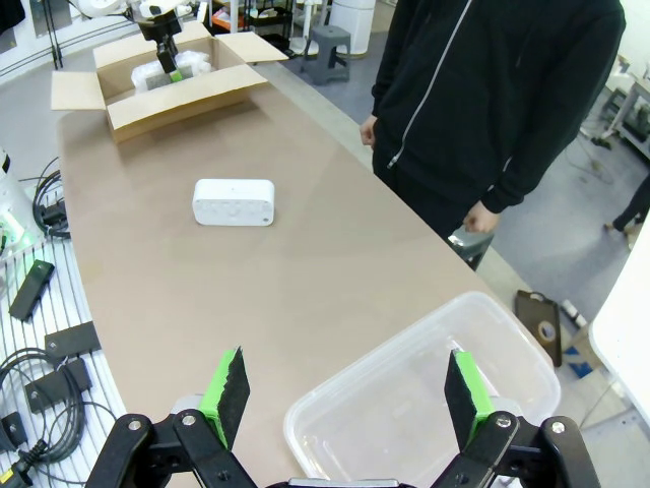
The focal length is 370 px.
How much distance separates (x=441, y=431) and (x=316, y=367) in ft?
0.657

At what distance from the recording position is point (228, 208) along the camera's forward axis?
1.941 ft

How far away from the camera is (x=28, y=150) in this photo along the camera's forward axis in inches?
74.70

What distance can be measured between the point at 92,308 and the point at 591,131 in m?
4.612

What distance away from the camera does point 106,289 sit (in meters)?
0.523

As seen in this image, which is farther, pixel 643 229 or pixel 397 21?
pixel 643 229

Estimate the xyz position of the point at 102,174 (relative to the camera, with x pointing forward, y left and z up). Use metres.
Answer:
(0.674, 0.474, 0.164)

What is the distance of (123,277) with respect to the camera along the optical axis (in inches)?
21.28

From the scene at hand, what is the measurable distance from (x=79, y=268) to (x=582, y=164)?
363.7 centimetres

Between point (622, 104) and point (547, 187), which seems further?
point (622, 104)

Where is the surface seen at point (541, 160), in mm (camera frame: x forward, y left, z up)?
(646, -441, 186)

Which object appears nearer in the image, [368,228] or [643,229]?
[368,228]

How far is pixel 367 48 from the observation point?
311.3cm

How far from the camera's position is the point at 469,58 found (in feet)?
1.941

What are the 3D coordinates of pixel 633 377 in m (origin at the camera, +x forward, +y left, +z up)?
(0.536, -0.636, -0.260)

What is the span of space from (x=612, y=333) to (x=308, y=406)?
0.668 metres

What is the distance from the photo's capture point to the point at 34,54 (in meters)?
2.590

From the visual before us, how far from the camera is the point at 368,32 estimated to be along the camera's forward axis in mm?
2941

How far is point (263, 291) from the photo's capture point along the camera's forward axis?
56.1cm

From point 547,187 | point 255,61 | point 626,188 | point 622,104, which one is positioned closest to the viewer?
point 255,61

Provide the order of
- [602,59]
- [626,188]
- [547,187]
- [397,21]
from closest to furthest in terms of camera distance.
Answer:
[602,59] → [397,21] → [547,187] → [626,188]

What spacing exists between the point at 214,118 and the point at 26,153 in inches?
83.17

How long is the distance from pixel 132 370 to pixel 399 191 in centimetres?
69.5
